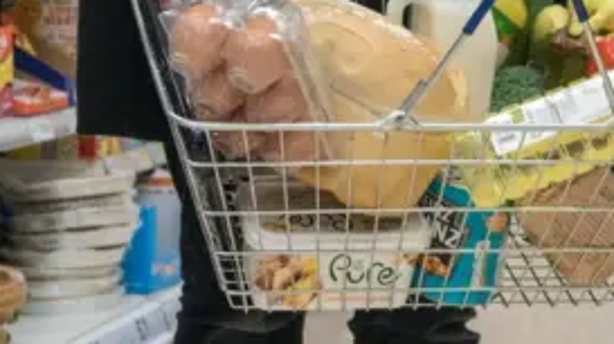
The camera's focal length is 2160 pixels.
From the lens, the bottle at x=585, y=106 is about 151 cm away.
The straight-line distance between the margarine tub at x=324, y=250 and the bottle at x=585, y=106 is 21 cm.
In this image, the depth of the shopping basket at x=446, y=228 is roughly 155 cm.
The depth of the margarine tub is 154 cm.
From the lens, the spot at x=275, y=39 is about 152 cm away.
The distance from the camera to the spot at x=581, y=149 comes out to 153 cm.
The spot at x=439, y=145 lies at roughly 151 cm from the camera.
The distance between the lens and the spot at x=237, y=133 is 151 cm.
